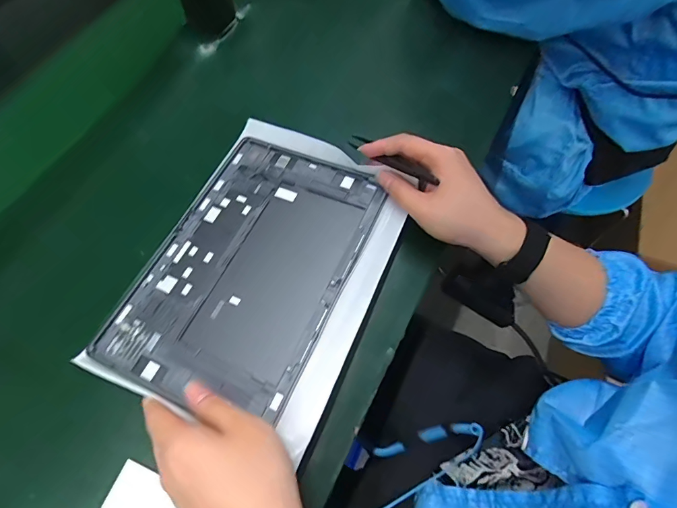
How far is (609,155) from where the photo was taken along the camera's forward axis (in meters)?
0.655

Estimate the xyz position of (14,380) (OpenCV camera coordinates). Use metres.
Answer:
(-0.261, 0.102, 0.332)

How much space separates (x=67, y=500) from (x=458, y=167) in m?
0.399

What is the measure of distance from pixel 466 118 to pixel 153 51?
0.535 m

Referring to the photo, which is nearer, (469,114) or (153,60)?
(153,60)

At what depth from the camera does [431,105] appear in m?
0.767

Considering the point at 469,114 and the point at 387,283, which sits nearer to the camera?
the point at 387,283

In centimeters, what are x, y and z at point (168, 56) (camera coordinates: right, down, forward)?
(-21.9, -25.4, 52.9)

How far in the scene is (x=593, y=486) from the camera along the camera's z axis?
9.51 inches

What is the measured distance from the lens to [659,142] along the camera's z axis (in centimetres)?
61.7

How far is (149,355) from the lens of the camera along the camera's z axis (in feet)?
1.085

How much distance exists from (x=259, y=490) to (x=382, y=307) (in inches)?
7.24

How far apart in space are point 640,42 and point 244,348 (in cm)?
58.6

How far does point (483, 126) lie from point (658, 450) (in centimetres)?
65.7

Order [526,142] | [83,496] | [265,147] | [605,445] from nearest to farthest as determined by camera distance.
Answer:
[605,445]
[83,496]
[265,147]
[526,142]

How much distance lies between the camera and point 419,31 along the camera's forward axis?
60.4cm

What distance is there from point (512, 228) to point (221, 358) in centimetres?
26.6

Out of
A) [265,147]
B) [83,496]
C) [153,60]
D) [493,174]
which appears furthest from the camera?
[493,174]

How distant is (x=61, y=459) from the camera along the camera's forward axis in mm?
317

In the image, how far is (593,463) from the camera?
0.811ft

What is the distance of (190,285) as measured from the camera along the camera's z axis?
362 millimetres

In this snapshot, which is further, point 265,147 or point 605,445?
point 265,147

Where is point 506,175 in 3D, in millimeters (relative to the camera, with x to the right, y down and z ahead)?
(289, -135, 711)
